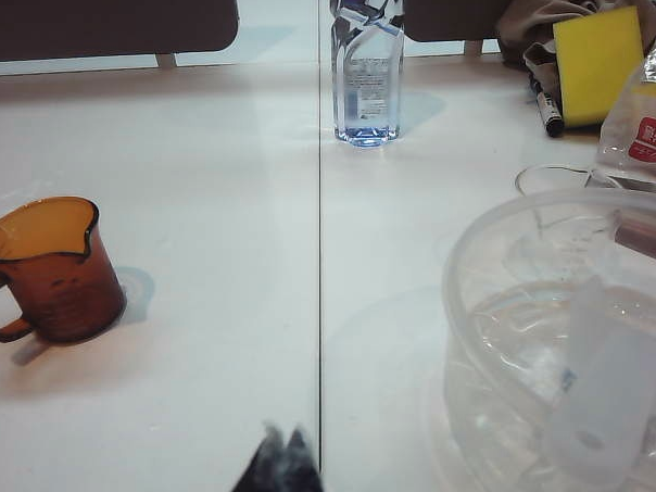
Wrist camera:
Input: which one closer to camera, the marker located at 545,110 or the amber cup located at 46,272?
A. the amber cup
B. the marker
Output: A
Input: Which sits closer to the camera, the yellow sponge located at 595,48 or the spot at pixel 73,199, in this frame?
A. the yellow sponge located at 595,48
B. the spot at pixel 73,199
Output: B
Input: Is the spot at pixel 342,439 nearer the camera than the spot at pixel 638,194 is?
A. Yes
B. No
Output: A
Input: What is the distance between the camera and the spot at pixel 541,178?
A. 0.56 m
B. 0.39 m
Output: B
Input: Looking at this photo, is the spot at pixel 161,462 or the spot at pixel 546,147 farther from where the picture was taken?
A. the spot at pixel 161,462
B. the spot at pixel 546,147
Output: B
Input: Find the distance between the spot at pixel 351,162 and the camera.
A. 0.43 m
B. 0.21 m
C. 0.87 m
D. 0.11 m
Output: A
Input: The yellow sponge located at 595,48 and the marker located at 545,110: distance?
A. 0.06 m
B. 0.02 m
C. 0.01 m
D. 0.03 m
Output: A
